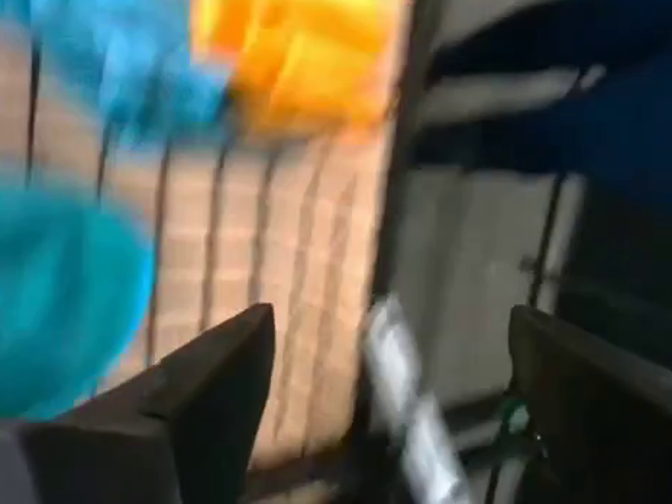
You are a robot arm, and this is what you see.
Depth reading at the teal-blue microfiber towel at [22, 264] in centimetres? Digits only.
21.2
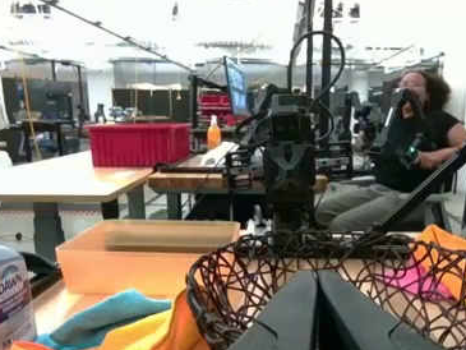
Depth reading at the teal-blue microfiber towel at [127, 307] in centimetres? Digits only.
44.9
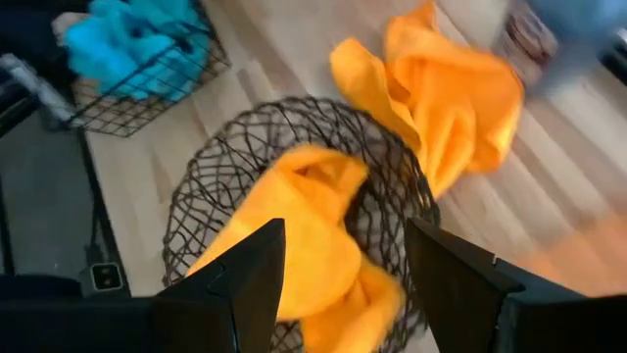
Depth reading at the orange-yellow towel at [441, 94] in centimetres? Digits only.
40.2
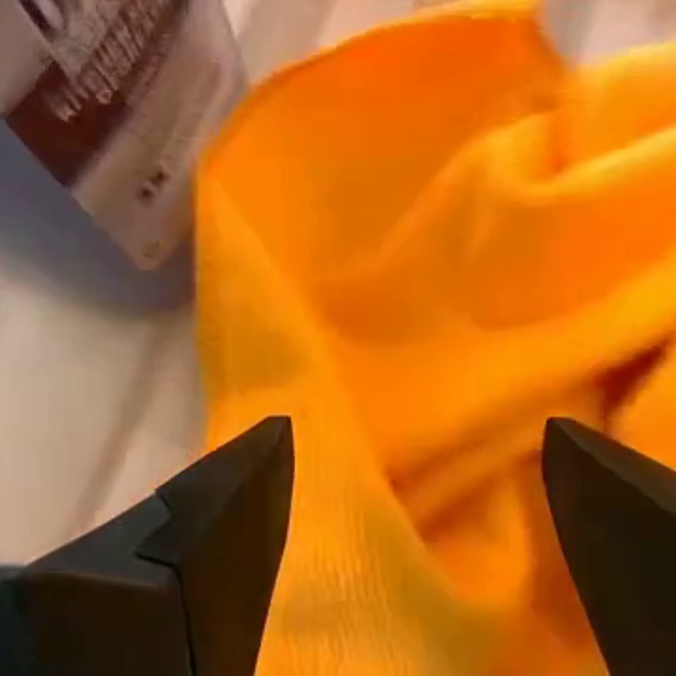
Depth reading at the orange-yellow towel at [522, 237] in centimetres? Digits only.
15.1
